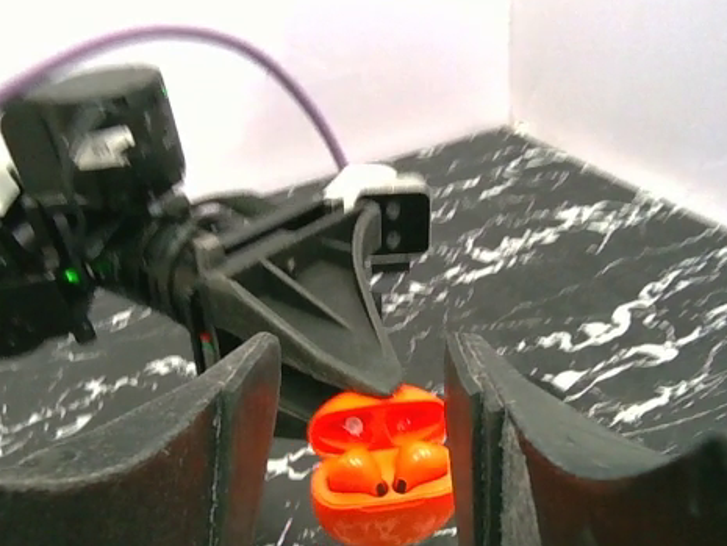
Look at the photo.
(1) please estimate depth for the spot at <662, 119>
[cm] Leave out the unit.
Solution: 61.8
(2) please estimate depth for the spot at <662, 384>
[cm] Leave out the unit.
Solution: 40.1
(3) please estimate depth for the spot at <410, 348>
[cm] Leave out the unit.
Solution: 46.3
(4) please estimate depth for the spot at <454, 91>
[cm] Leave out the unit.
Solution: 79.9
